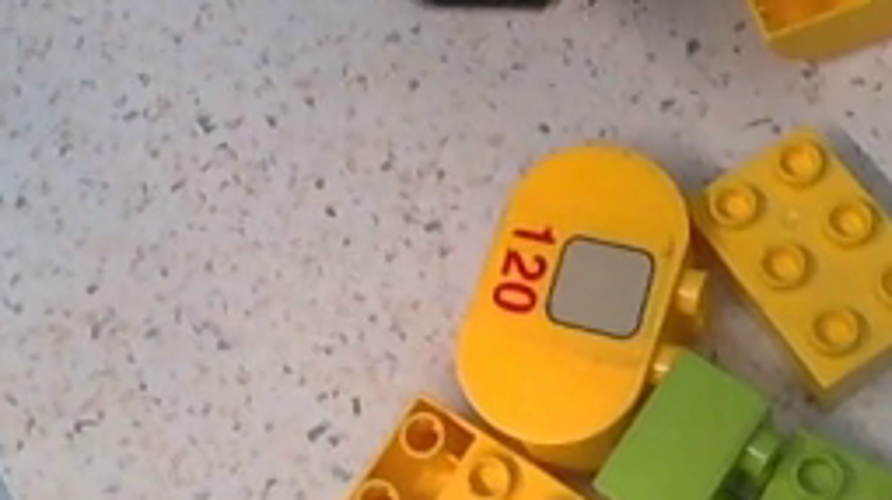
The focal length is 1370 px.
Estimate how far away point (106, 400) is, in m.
0.32
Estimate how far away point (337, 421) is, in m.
0.31
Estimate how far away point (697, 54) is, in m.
0.32
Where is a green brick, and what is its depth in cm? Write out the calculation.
Location: (697, 452)
Edges: (634, 418), (752, 493)
Span in the image = √((752 - 634)² + (493 - 418)²) = 140 px
Actual span ≈ 2.7 cm
Depth = focal length · actual span / span in the image = 1370 · 2.7 / 140 = 26.4 cm
